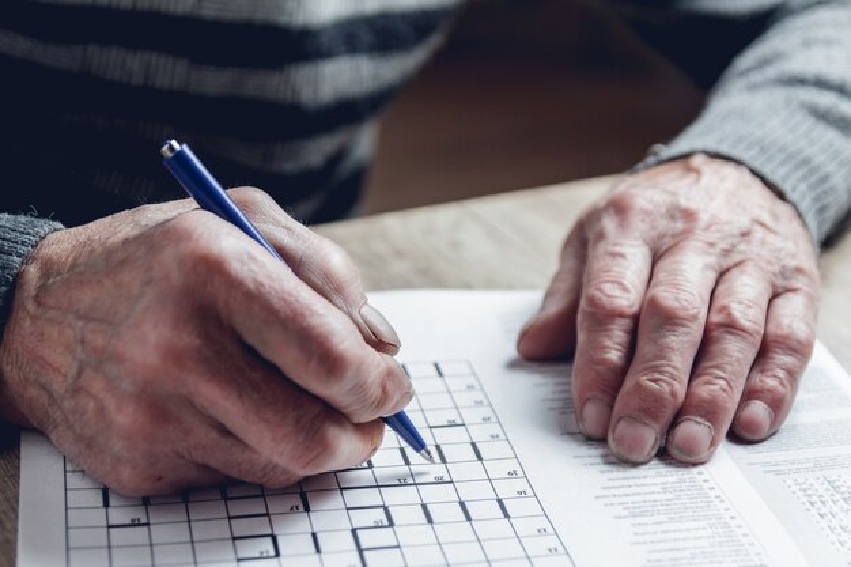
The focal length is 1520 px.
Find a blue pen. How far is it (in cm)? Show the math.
Pixel: (235, 216)
Endpoints: (167, 143), (434, 461)
Size in pixels = sqrt((434 - 167)^2 + (461 - 143)^2) = 415 px
Actual size: about 13.4 cm
Depth = focal length * actual size / size in pixels = 1520 * 13.4 / 415 = 49.1 cm
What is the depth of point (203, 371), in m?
0.46
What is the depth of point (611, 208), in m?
0.63
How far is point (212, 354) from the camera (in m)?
0.46
